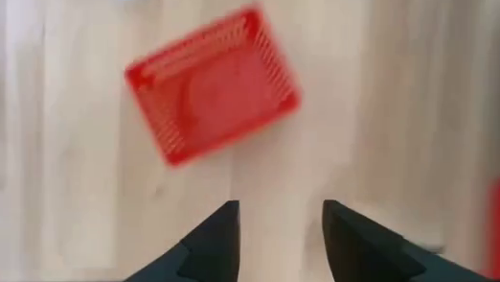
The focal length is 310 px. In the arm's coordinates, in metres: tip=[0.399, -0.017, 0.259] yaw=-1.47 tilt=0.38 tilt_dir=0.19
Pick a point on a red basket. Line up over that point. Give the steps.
Red basket: at (214, 87)
Where the gripper would land: (271, 186)
Gap right in the picture: about -0.067 m
Gap up in the picture: about 0.115 m
Picture right, in the arm's axes = (cos(yaw), sin(yaw)) = (cos(-1.47), sin(-1.47)) = (0.101, -0.995)
Picture up, in the arm's axes = (-sin(yaw), cos(yaw)) = (0.995, 0.101)
Move = gap right * picture right + gap up * picture up = -0.067 * (0.101, -0.995) + 0.115 * (0.995, 0.101) = (0.108, 0.078) m
Goal = tip + move = (0.399, -0.017) + (0.108, 0.078) = (0.507, 0.061) m
Distance to move = sqrt(0.108^2 + 0.078^2) = 0.133 m
Already lined up (within 0.02 m)? 0.133 >= 0.02, so no
